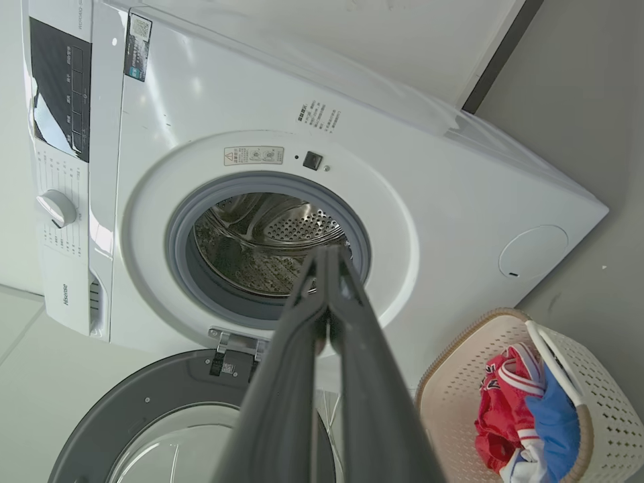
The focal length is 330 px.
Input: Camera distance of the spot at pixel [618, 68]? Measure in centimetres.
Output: Approximately 57.8 cm.
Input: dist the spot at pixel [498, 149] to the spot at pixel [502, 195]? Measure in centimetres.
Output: Approximately 9.5 cm.
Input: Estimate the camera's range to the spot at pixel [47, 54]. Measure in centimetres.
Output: Approximately 36.8 cm.
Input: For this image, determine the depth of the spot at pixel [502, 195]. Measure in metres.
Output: Approximately 0.478 m.
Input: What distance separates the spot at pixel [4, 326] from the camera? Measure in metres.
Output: Approximately 1.204 m.
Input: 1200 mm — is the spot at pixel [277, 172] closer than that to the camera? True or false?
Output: True.
